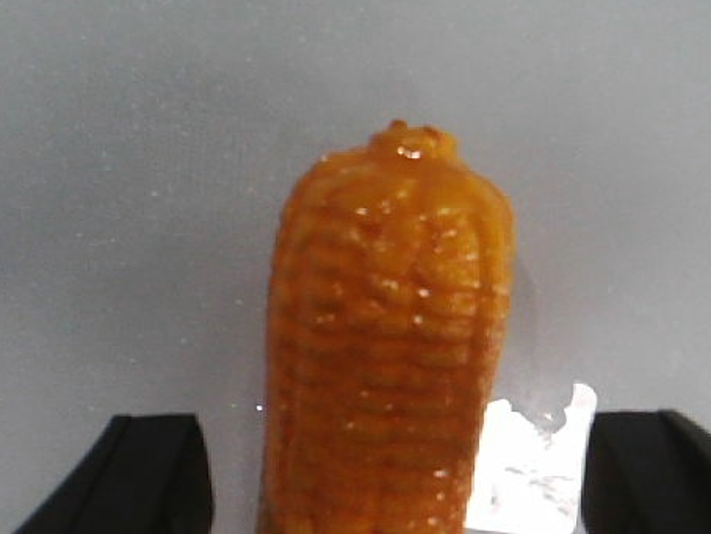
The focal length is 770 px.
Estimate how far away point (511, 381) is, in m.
0.171
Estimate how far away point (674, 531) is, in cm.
8.5
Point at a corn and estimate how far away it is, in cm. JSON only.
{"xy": [393, 251], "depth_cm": 12.3}
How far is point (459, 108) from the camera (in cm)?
16.5
